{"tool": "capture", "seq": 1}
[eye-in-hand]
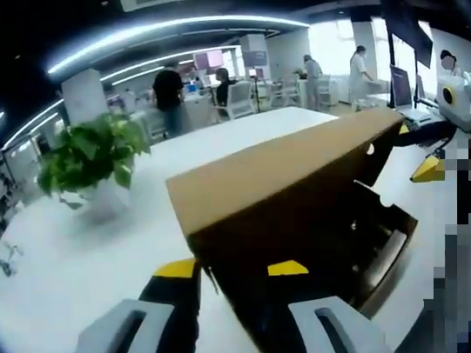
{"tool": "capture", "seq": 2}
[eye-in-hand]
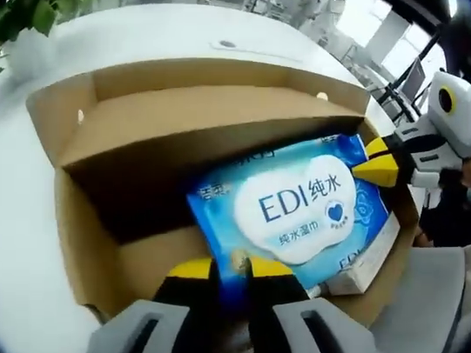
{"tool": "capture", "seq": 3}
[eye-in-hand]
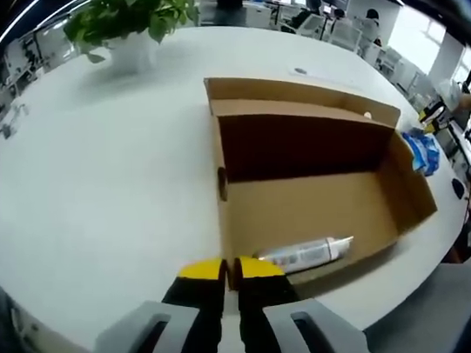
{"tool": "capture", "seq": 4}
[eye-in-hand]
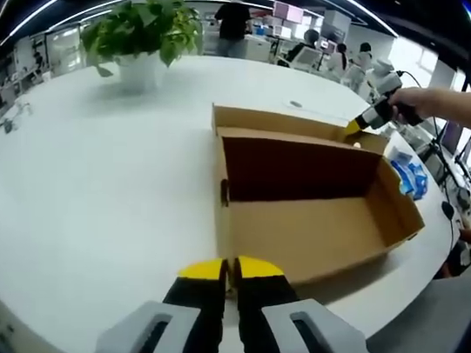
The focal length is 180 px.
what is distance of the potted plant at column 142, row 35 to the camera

30 cm.

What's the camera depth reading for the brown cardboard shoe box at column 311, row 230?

23 cm.

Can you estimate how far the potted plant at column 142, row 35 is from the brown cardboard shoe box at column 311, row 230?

53 cm.

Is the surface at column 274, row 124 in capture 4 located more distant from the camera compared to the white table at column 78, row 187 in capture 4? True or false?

True.

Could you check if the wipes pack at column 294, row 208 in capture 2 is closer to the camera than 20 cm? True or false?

True.

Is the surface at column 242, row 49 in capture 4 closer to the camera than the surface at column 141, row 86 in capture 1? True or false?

True.

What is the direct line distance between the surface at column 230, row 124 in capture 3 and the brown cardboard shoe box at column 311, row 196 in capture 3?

14 cm.

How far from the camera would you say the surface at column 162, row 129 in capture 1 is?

283 cm.

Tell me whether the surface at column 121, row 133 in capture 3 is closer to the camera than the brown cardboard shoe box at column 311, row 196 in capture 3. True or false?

False.

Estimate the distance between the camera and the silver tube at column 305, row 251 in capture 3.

17 cm.

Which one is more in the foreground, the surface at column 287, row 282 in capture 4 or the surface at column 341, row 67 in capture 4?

The surface at column 287, row 282 in capture 4.

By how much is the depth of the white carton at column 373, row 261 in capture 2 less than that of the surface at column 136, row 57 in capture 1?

427 cm.

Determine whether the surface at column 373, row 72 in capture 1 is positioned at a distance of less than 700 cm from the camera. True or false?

True.

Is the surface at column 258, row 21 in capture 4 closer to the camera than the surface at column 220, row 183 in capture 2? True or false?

False.

